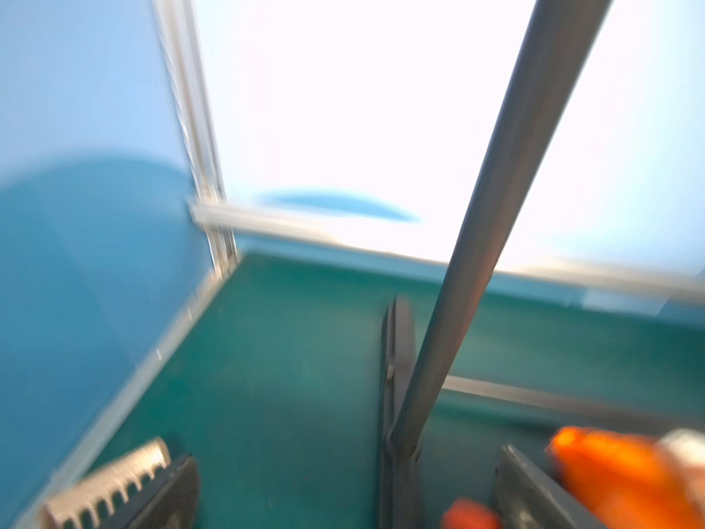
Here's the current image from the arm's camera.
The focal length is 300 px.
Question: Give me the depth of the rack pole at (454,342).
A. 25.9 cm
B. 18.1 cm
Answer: B.

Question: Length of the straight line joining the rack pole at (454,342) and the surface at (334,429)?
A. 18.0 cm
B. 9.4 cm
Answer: A.

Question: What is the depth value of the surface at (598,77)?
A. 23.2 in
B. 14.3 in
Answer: B.

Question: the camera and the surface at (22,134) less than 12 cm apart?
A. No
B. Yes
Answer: A.

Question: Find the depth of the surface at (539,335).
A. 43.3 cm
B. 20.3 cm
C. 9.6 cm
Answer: A.

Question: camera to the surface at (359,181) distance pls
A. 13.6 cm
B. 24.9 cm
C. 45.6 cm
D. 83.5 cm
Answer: C.

